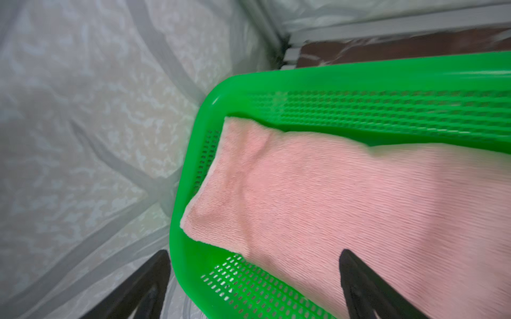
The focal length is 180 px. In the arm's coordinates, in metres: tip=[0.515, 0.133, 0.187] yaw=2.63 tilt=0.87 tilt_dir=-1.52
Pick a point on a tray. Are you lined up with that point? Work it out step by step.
Tray: at (359, 110)
Where the gripper would land if it went straight down: (316, 230)
Gap right in the picture ≈ 0.059 m
Gap up in the picture ≈ 0.116 m
Picture right, in the arm's axes = (cos(yaw), sin(yaw)) = (cos(2.63), sin(2.63)) = (-0.872, 0.490)
Picture up, in the arm's axes = (-sin(yaw), cos(yaw)) = (-0.490, -0.872)
Move = gap right × picture right + gap up × picture up = 0.059 × (-0.872, 0.490) + 0.116 × (-0.490, -0.872) = (-0.108, -0.072) m
Target = tip + move = (0.515, 0.133) + (-0.108, -0.072) = (0.407, 0.061) m
Length of the move = √((-0.108)² + (-0.072)²) = 0.130 m
Lined up (within 0.02 m)? 0.130 ≥ 0.02, so no
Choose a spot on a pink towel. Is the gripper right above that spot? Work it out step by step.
Pink towel: at (331, 198)
Where the gripper would land if it went straight down: (316, 230)
Gap right in the picture ≈ 0.019 m
Gap up in the picture ≈ 0.033 m
Picture right, in the arm's axes = (cos(yaw), sin(yaw)) = (cos(2.63), sin(2.63)) = (-0.872, 0.490)
Picture up, in the arm's axes = (-sin(yaw), cos(yaw)) = (-0.490, -0.872)
Move = gap right × picture right + gap up × picture up = 0.019 × (-0.872, 0.490) + 0.033 × (-0.490, -0.872) = (-0.033, -0.019) m
Target = tip + move = (0.515, 0.133) + (-0.033, -0.019) = (0.482, 0.114) m
Length of the move = √((-0.033)² + (-0.019)²) = 0.038 m
Lined up (within 0.02 m)? 0.038 ≥ 0.02, so no
